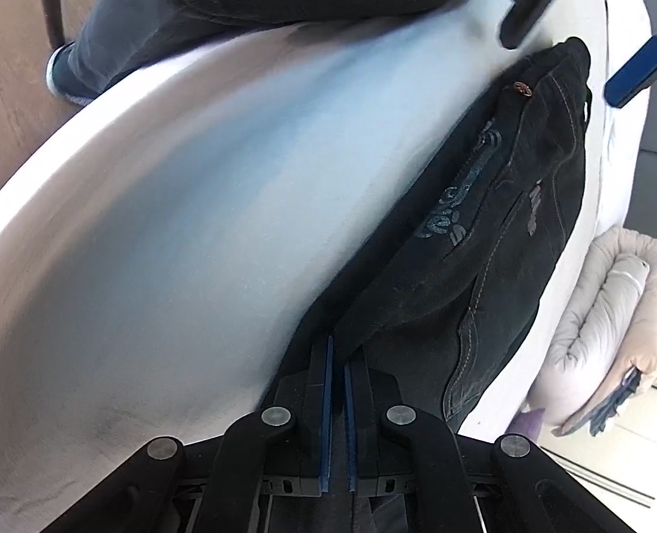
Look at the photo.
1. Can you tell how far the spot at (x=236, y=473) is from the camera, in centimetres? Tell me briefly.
The spot at (x=236, y=473) is at a depth of 6.5 centimetres.
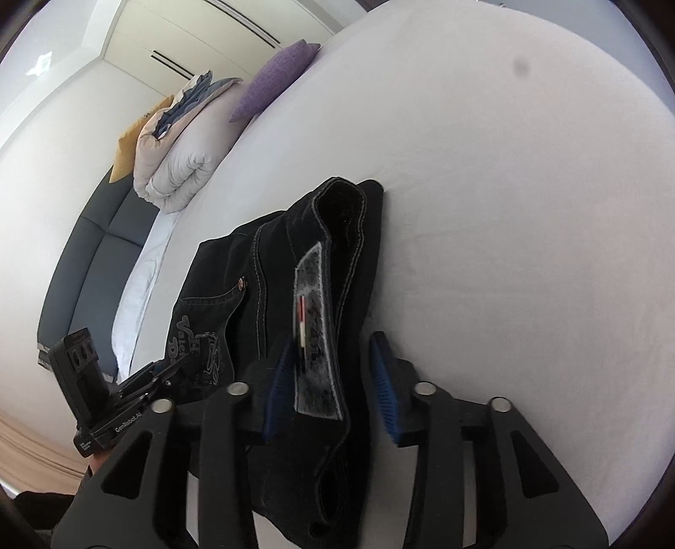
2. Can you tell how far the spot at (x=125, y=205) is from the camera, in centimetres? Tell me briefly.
The spot at (x=125, y=205) is at a depth of 147.5 centimetres.
